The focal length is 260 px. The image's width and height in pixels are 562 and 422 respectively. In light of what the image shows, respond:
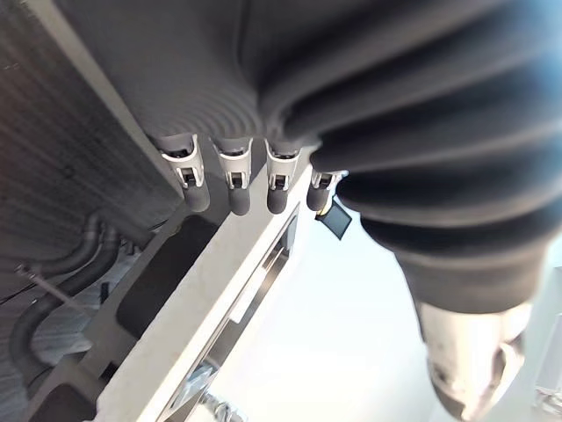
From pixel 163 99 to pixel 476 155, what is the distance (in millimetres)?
86

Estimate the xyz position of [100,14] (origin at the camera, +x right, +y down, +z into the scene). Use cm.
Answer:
(-4.6, -4.9, 6.4)

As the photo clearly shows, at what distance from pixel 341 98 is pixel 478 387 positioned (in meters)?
0.182

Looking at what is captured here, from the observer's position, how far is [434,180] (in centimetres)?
6.8

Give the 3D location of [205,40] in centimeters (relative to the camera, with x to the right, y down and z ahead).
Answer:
(-2.0, -4.2, 6.3)

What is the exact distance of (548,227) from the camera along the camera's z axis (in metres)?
0.061

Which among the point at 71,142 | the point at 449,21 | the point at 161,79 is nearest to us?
the point at 449,21

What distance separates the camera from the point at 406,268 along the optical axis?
0.288 ft

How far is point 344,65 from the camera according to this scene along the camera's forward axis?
5.8cm

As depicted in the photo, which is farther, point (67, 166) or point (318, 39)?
point (67, 166)

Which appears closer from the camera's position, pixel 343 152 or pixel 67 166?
pixel 343 152

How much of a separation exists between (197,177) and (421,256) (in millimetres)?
104

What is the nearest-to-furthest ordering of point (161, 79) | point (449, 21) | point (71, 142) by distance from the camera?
1. point (449, 21)
2. point (161, 79)
3. point (71, 142)

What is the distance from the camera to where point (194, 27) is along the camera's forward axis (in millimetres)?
63

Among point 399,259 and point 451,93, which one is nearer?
point 451,93

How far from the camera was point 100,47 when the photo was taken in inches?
2.73

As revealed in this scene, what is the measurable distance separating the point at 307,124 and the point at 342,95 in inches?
0.42

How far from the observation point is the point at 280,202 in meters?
0.187

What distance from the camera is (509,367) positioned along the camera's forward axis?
0.145m

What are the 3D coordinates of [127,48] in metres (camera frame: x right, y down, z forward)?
(-0.042, -0.044, 0.069)

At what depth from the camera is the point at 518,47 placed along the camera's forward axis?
0.048 m

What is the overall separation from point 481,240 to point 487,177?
0.62 inches
